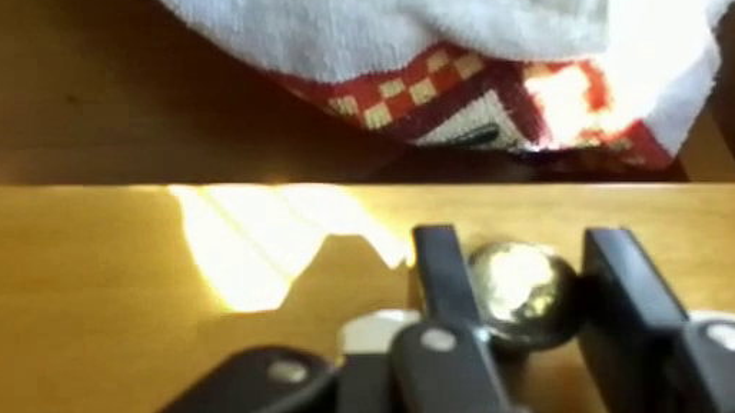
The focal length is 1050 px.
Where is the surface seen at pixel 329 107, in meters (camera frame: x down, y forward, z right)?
(-0.027, 0.289, -0.011)

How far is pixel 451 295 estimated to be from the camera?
0.144m

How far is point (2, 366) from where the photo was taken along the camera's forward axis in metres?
0.167

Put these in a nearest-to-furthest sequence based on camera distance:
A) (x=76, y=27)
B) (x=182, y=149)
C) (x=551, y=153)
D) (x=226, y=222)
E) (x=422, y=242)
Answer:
(x=422, y=242) < (x=226, y=222) < (x=551, y=153) < (x=76, y=27) < (x=182, y=149)

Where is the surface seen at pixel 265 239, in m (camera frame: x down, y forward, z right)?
(0.006, 0.194, -0.019)

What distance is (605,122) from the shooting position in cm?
28.8

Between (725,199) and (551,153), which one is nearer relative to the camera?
(725,199)

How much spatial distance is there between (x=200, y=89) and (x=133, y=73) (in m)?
0.026

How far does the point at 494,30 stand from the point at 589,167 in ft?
0.285

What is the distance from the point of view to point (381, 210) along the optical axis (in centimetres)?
20.2

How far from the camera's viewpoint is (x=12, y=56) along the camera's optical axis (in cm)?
36.5

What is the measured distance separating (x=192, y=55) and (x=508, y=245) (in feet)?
0.735

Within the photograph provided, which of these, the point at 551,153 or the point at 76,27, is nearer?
the point at 551,153

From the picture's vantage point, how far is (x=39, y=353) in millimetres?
170

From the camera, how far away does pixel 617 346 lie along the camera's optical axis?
15.1 cm

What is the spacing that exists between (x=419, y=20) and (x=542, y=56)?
3.3cm

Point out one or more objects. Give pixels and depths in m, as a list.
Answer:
- wooden drawer (35, 319): 0.175 m

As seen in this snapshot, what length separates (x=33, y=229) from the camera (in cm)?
19.0
